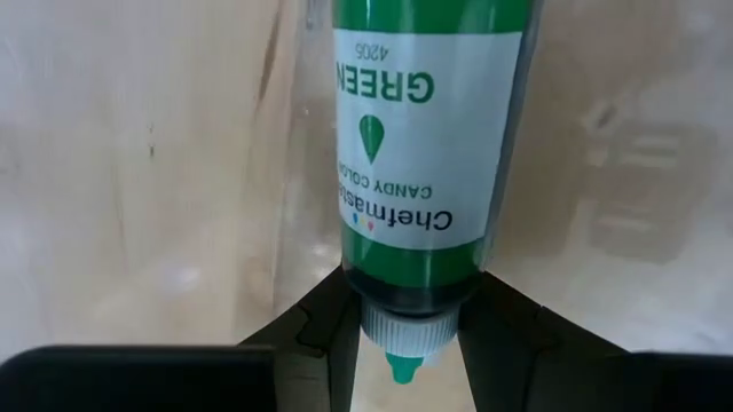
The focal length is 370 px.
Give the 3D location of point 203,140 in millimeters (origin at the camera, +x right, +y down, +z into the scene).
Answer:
(-52, -22, 114)

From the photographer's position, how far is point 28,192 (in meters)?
0.139

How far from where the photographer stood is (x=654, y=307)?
0.104 meters

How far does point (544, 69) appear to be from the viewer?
8.7 centimetres

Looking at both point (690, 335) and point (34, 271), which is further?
point (34, 271)

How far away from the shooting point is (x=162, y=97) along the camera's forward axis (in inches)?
4.40

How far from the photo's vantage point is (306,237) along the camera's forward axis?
0.120m

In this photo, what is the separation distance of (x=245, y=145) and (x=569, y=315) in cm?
11.0

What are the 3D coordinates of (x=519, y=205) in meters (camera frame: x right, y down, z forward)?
(0.041, -0.001, 0.101)

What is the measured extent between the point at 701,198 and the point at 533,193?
0.039m

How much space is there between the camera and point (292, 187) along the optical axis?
11.4 centimetres

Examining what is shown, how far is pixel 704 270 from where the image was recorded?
97 millimetres

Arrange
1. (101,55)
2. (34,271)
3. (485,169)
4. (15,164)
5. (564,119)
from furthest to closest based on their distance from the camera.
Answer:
(34,271)
(15,164)
(101,55)
(564,119)
(485,169)

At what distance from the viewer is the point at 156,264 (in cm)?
13.9

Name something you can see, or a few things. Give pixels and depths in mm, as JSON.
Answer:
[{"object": "green bottle", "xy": [426, 161], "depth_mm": 64}]

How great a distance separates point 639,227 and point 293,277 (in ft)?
0.338

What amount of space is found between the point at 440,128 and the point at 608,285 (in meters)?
0.079

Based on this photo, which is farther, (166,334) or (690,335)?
(166,334)
